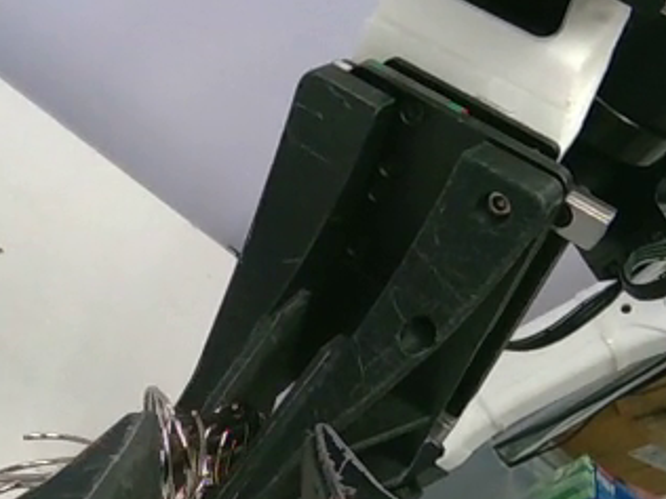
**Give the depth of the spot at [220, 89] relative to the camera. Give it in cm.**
That's 79.3 cm.

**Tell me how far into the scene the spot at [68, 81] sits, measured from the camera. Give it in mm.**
804 mm or so.

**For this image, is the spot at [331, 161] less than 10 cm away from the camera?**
no

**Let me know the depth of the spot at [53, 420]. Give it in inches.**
Its depth is about 21.8 in.

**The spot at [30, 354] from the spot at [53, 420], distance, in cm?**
Estimated: 5.3 cm.

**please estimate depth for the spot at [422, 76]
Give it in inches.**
It's about 8.1 in away.

